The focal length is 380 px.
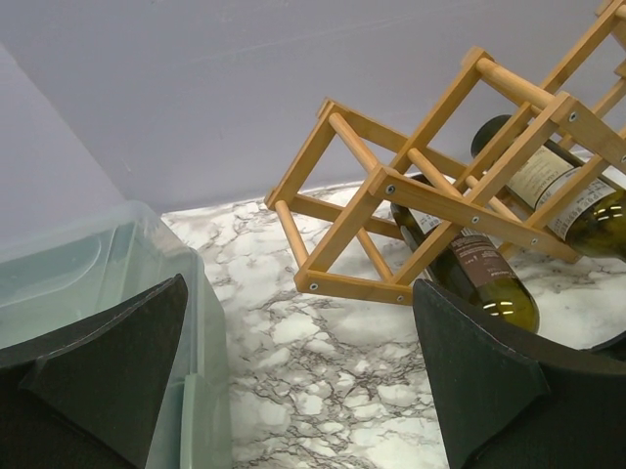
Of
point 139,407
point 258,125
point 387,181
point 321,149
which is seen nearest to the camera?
point 139,407

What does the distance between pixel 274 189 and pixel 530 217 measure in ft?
0.851

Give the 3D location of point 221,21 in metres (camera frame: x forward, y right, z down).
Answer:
(0.467, -0.116, -0.269)

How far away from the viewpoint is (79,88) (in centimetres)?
53.1

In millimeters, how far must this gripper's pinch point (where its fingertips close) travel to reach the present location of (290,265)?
402

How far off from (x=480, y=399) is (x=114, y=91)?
1.977 ft

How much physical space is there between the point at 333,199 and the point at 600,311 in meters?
0.378

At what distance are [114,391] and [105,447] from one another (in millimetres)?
13

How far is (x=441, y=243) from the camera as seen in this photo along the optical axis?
34.6 cm

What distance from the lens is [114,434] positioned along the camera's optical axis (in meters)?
0.096

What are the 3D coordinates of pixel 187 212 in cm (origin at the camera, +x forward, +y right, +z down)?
(68.2, -23.0, -4.8)

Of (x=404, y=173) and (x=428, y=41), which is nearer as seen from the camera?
(x=404, y=173)

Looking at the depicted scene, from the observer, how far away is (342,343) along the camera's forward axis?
452 mm

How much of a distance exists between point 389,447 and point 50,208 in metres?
0.521

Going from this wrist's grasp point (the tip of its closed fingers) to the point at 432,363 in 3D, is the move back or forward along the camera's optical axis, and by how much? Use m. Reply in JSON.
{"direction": "back", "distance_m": 0.023}

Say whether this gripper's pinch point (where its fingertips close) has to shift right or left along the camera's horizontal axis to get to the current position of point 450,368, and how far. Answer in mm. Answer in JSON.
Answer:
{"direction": "right", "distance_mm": 45}

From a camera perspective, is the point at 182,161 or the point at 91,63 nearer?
the point at 91,63

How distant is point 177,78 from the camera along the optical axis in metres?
0.522

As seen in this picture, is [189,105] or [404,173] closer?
[404,173]

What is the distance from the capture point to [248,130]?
582 millimetres

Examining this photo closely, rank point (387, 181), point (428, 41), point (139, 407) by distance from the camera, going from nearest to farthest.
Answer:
point (139, 407)
point (387, 181)
point (428, 41)

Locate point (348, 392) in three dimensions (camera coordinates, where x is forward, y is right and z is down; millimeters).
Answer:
(413, 35, 165)

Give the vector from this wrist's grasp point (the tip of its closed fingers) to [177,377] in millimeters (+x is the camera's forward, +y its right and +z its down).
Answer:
(167, -108, 96)

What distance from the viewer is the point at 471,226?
13.24 inches

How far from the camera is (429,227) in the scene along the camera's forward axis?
1.288 feet

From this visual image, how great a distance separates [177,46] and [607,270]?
1.948 ft

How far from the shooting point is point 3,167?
0.460m
